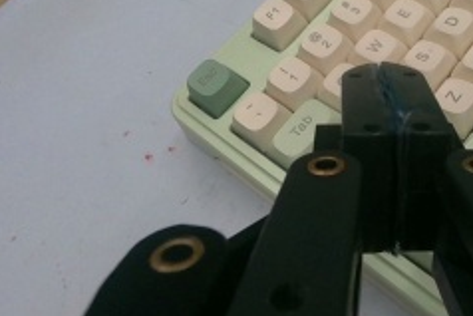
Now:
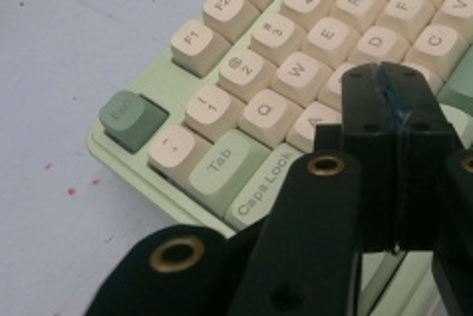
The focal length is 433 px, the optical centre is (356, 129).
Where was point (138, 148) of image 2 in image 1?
[220, 113]
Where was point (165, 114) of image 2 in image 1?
[246, 84]
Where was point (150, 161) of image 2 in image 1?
[232, 126]
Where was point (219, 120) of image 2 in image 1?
[300, 89]
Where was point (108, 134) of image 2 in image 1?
[191, 100]
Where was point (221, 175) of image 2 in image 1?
[303, 139]
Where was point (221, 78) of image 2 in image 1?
[301, 51]
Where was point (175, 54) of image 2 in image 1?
[256, 29]
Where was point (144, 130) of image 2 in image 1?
[227, 96]
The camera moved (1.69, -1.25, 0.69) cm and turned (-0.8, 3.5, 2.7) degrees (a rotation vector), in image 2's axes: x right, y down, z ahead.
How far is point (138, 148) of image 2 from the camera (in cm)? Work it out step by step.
Match in image 1: (220, 113)
Lens distortion: small
Without the rotation = (220, 113) rotated by (0.8, -3.5, -2.7) degrees = (189, 114)
Shift in x = 189 - 138 = 51 px
Pixels from centre = 189 - 356 = -167 px
Depth = (focal length * move right - pixels from centre * move ahead) / shift = (433 * 1.69 - (-167) * 0.69) / 51 = (731.77 - (-115.23)) / 51 = 847 / 51 = 16.6 cm
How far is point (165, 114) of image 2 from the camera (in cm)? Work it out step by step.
Match in image 1: (246, 84)
Lens distortion: small
Without the rotation = (246, 84) rotated by (0.8, -3.5, -2.7) degrees = (215, 83)
Shift in x = 215 - 165 = 50 px
Pixels from centre = 215 - 356 = -141 px
Depth = (focal length * move right - pixels from centre * move ahead) / shift = (433 * 1.69 - (-141) * 0.69) / 50 = (731.77 - (-97.29)) / 50 = 829.06 / 50 = 16.6 cm
